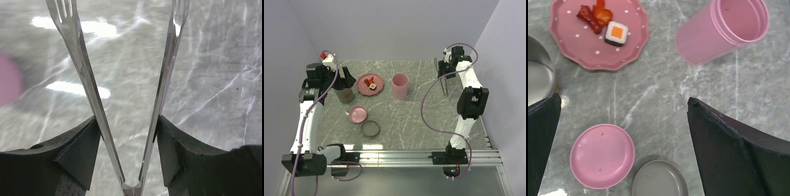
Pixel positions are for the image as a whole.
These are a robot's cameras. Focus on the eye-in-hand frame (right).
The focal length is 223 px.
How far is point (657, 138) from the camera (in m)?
0.445
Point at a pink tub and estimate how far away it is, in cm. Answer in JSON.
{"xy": [701, 42], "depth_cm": 42.1}
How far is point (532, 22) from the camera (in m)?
0.423
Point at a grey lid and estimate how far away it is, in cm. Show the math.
Location: (660, 186)
Endpoints: (632, 184), (686, 184)
Size in the image = 686 - 632 = 54 px
Actual size: about 10.5 cm
Depth = focal length * actual size / size in the image = 223 * 10.5 / 54 = 43.4 cm
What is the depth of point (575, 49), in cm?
42.7
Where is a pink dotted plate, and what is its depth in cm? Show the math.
Location: (573, 42)
Endpoints: (550, 22), (647, 25)
Size in the image = sqrt((647 - 550)^2 + (25 - 22)^2) = 97 px
Actual size: about 19.3 cm
Depth = focal length * actual size / size in the image = 223 * 19.3 / 97 = 44.4 cm
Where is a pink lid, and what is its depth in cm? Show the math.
Location: (602, 156)
Endpoints: (578, 180), (626, 132)
Size in the image = sqrt((626 - 578)^2 + (180 - 132)^2) = 68 px
Actual size: about 11.3 cm
Depth = focal length * actual size / size in the image = 223 * 11.3 / 68 = 37.1 cm
